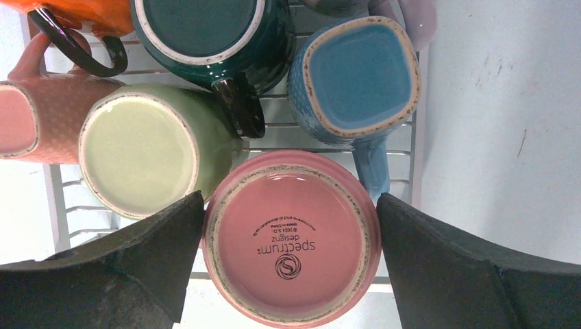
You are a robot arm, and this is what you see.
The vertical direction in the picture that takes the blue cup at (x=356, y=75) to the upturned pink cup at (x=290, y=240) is down.
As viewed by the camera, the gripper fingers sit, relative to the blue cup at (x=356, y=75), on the left.
